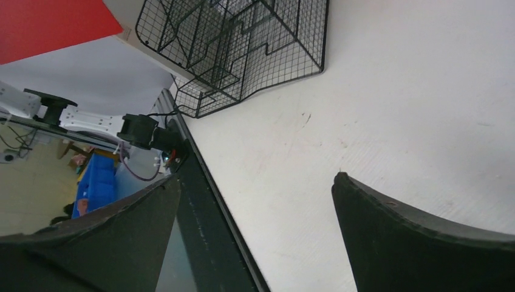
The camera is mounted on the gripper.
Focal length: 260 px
Robot, how far are your fingertips from the red notebook? [m]

0.388 m.

